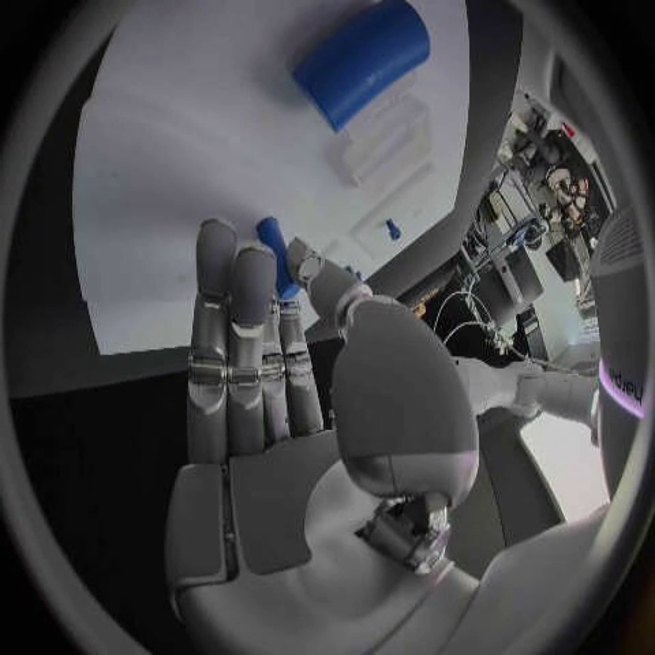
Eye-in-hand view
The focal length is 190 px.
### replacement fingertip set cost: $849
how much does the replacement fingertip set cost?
$849

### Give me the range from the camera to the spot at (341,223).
0.176 meters

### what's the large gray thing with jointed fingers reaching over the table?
a robot hand

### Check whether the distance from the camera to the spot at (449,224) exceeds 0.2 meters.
yes

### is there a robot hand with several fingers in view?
yes, a gray robot hand with several fingers is in view.

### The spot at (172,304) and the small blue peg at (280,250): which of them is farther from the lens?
the spot at (172,304)

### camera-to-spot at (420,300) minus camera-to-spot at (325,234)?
1.306 meters

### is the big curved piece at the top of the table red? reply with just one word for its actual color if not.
blue

